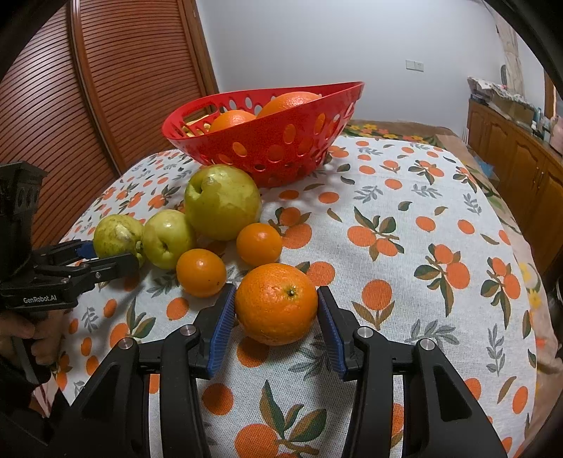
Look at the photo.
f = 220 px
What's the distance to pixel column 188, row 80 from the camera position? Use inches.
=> Estimated at 36.8 in.
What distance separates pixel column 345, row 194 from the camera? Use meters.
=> 0.213 m or so.
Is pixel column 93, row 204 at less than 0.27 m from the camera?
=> No.
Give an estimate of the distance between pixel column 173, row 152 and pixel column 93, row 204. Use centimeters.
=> About 22.5 cm apart.
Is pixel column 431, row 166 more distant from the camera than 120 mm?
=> Yes.
